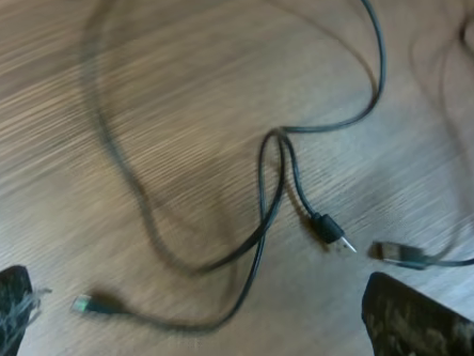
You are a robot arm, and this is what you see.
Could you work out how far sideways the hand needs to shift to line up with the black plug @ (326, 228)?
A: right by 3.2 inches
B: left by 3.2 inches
A
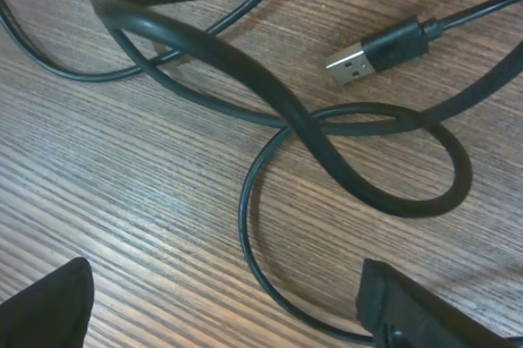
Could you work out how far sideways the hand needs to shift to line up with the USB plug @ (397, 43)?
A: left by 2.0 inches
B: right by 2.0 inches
B
